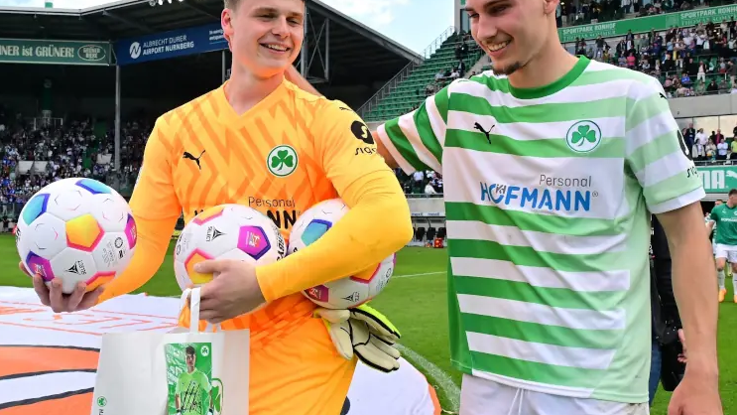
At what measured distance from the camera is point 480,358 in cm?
204

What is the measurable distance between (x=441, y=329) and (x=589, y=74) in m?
7.01

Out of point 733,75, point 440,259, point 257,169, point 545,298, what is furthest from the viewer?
point 733,75

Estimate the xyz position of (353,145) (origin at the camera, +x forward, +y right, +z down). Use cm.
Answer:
(216, -4, -19)

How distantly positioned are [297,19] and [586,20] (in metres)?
37.1

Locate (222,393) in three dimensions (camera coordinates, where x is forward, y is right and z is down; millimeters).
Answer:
(1824, -371, 475)

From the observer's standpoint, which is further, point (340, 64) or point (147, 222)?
point (340, 64)

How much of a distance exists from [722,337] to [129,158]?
38.2 meters

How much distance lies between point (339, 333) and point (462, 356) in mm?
391

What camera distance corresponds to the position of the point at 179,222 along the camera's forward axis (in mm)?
2821

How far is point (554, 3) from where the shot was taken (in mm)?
2055

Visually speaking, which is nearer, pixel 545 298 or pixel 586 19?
pixel 545 298

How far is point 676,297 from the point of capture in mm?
1872

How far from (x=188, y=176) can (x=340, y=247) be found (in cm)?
70

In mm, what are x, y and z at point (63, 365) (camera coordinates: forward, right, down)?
(6173, -2589, 1350)

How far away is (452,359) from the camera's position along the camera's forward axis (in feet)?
7.30

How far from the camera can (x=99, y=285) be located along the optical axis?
2.21 metres

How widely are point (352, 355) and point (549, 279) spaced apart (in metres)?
0.68

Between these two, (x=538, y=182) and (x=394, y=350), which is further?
(x=394, y=350)

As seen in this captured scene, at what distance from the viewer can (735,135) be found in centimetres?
2644

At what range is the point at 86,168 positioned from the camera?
138 ft

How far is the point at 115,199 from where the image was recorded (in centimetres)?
227

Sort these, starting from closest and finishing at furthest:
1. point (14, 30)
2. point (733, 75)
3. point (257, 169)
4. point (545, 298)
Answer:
1. point (545, 298)
2. point (257, 169)
3. point (733, 75)
4. point (14, 30)
